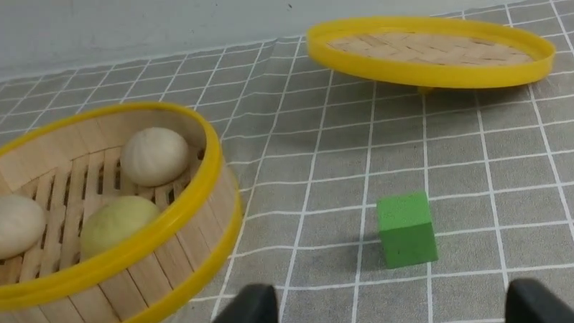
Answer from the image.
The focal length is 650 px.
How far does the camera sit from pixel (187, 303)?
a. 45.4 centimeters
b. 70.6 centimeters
a.
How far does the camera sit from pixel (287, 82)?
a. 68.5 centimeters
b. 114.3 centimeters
a.
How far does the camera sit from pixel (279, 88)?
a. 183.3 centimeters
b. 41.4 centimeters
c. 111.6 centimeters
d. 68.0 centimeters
d.
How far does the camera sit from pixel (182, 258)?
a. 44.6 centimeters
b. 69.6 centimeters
a.
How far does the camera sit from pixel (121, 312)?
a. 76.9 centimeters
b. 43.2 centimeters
b.
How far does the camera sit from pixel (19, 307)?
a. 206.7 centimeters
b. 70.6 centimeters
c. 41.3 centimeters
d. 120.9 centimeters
c.
